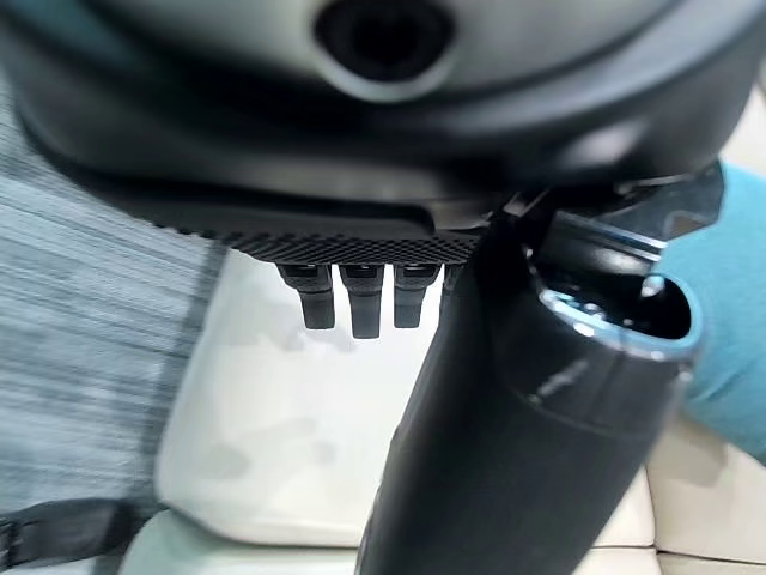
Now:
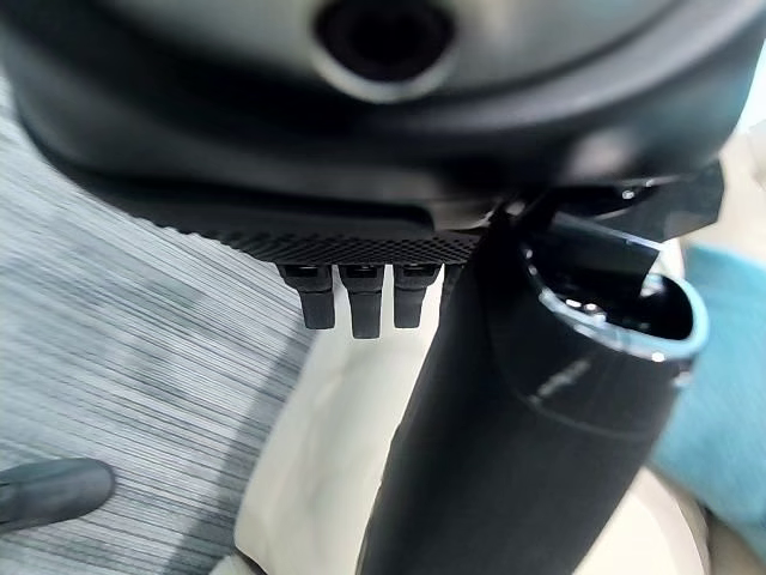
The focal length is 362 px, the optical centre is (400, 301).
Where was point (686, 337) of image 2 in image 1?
on the gripper
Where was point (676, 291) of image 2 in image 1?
on the gripper
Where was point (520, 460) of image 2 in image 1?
on the gripper
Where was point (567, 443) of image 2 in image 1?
on the gripper
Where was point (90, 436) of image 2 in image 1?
out of view
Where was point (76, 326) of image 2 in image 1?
out of view
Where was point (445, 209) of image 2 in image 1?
on the gripper
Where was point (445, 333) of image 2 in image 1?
on the gripper
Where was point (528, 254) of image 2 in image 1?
on the gripper
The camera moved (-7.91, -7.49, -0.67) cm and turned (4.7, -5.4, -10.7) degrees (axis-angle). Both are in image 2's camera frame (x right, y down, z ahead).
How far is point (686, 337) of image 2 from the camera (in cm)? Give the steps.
Same point in image 1: it moves with the camera, so can't triangulate
Depth by eye ≈ 6.0 cm
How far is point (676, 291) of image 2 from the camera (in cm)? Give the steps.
Same point in image 1: it moves with the camera, so can't triangulate
Depth by eye ≈ 6.6 cm
